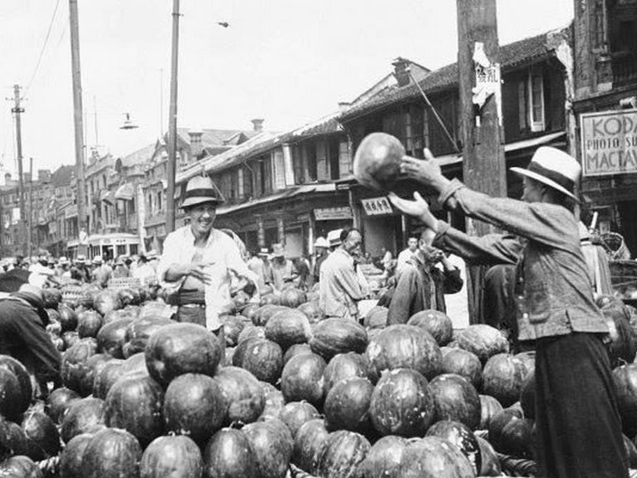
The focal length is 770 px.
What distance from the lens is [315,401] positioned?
22.9 ft

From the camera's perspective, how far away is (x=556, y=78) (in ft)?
80.9

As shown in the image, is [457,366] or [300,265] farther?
[300,265]

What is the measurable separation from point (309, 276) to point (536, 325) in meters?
24.3

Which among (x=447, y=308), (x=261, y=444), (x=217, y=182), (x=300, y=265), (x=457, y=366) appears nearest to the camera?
(x=261, y=444)

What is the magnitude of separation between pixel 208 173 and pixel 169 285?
4288 cm

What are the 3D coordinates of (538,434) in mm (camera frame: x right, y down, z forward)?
(1264, 1127, 4485)

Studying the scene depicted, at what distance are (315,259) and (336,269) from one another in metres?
17.4

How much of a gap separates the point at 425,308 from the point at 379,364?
2.42 meters

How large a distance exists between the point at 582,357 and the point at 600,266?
5.04 metres

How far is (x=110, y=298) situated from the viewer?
14057 millimetres

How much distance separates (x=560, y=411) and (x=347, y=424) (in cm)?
224

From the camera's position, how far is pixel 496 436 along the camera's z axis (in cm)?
611

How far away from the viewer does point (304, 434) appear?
20.7 ft

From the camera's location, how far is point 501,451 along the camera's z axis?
605cm

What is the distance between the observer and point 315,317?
11415mm

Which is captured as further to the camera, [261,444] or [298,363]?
[298,363]

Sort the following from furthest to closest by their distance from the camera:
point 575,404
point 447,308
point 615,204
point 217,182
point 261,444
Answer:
1. point 217,182
2. point 615,204
3. point 447,308
4. point 261,444
5. point 575,404

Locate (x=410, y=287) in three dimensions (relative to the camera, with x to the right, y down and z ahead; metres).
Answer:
(1.03, 0.54, 8.72)

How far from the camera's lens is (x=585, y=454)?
13.7 feet

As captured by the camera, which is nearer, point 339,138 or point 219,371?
point 219,371

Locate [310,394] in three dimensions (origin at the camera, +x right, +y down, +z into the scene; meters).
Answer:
(-0.08, 1.39, 6.95)

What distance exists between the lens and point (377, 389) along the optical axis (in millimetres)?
6025
